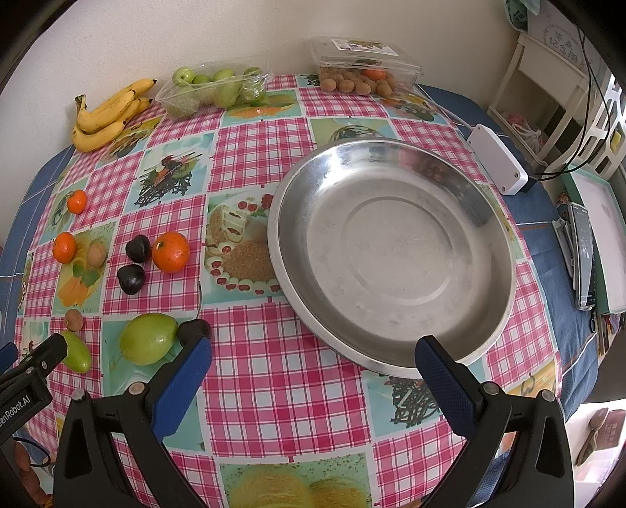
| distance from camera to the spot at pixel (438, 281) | 7.6 in |
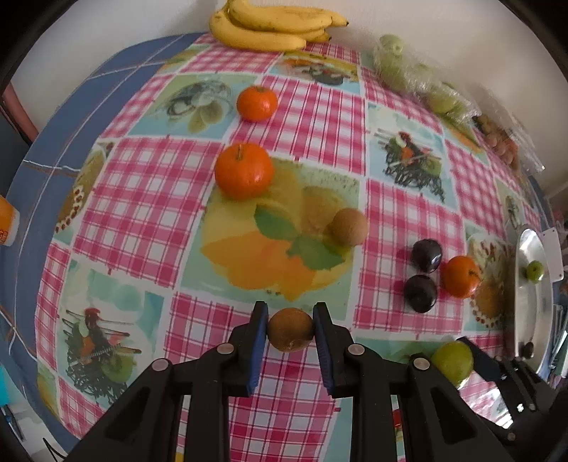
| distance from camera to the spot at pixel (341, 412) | 4.6 in |
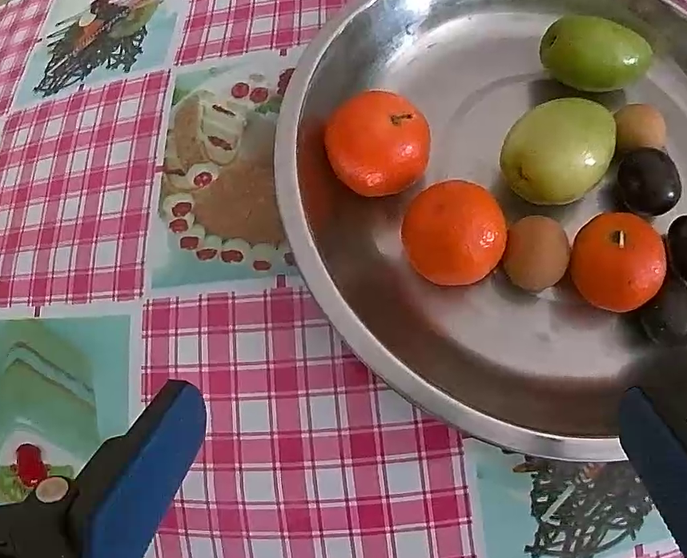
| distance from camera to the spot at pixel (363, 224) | 7.2 in |
